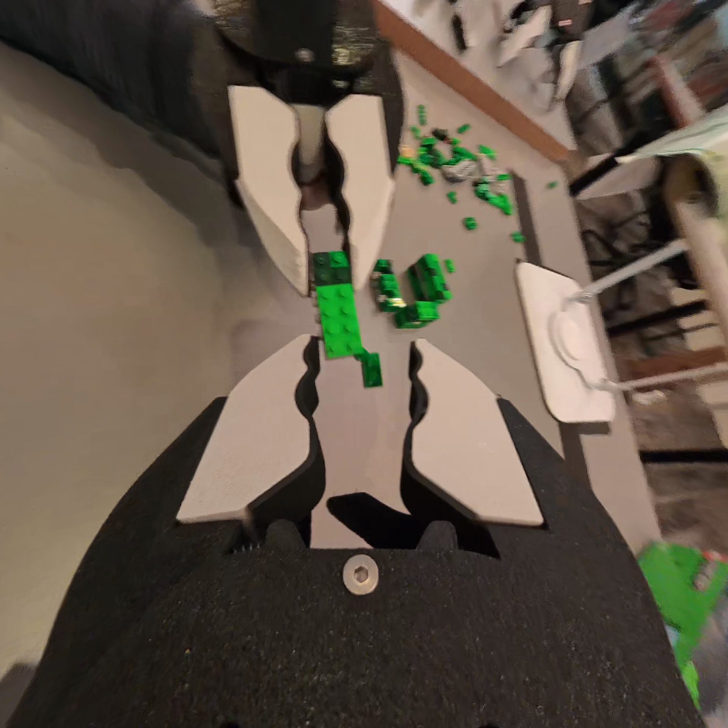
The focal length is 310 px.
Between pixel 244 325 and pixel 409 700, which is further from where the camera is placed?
pixel 244 325

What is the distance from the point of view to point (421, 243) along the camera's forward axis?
344 mm

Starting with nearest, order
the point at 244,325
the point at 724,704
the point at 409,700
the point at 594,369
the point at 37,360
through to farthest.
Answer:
the point at 409,700 < the point at 37,360 < the point at 244,325 < the point at 724,704 < the point at 594,369

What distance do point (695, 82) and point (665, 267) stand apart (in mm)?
3012

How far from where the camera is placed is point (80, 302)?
18.0 cm

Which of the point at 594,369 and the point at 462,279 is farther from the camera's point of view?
the point at 594,369

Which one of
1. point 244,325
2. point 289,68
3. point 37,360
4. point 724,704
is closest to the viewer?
point 289,68

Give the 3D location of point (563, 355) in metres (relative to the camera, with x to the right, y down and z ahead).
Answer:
(0.269, -0.011, 0.412)

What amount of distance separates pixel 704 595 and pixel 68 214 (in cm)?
62.1

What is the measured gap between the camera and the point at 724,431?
259.4 cm

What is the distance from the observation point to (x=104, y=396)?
0.174 meters

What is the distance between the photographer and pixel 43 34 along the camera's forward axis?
0.186 meters

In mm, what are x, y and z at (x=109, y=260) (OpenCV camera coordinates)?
(-161, -65, 193)

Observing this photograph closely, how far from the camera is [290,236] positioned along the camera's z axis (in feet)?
0.431

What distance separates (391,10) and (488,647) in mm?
603

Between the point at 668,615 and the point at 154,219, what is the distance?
21.80 inches

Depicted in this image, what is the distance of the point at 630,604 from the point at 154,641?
0.238 ft

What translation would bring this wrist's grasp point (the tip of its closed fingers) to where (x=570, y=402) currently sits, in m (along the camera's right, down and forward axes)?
(0.268, 0.060, 0.255)

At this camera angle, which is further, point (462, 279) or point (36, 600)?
point (462, 279)

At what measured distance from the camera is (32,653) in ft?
0.448

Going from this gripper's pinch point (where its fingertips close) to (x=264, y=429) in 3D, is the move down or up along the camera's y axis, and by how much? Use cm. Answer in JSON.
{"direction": "down", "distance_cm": 2.7}

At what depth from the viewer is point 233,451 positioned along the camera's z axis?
75 millimetres

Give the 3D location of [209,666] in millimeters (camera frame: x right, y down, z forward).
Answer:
(-20, 40, 40)

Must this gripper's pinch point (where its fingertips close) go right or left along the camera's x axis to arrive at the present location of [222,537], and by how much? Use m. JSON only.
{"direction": "left", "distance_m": 0.027}

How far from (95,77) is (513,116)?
580 millimetres

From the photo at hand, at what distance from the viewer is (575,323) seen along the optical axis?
0.445 m

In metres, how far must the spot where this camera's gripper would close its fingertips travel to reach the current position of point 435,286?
0.173
